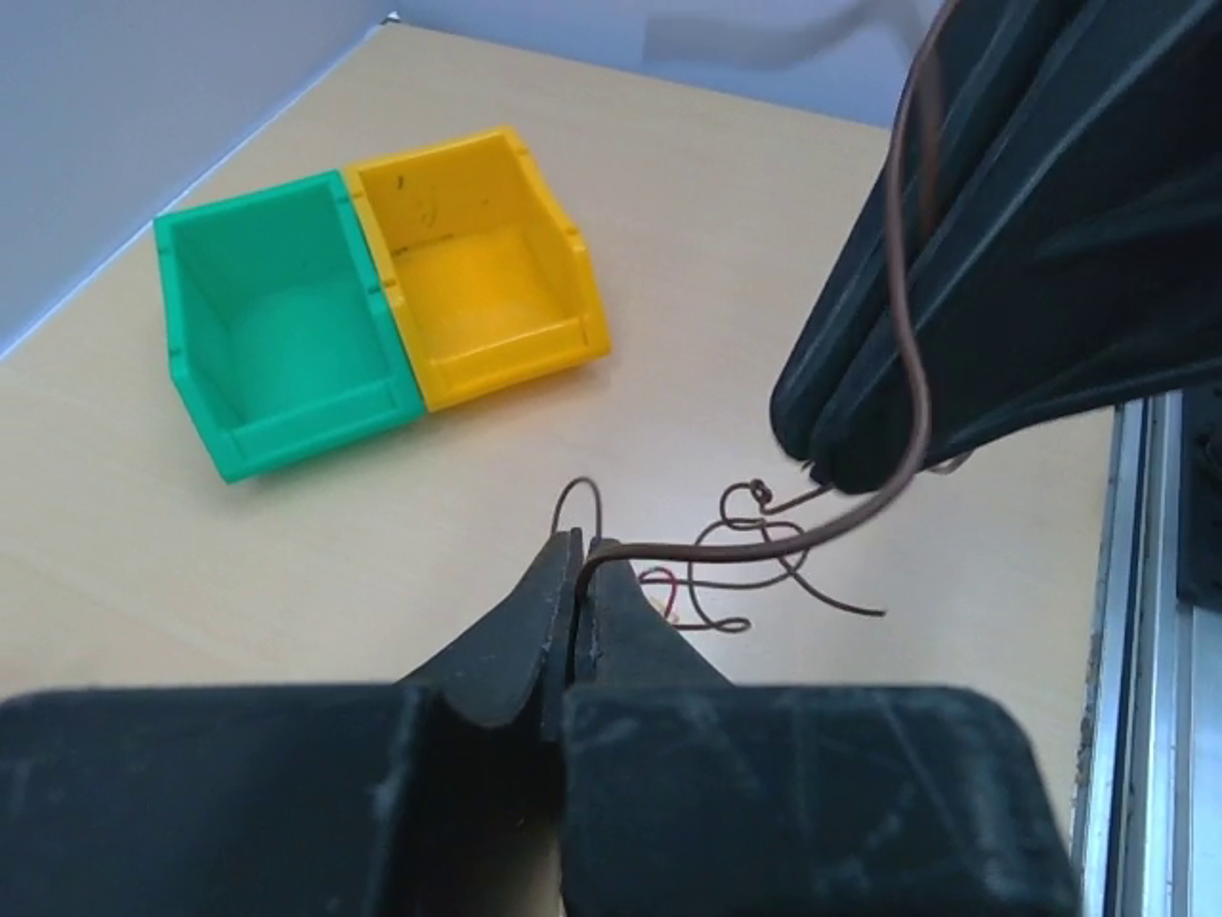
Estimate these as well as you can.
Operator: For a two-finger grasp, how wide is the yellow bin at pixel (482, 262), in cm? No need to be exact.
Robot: Roughly 12cm
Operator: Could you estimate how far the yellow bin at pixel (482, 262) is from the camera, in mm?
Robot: Roughly 547mm
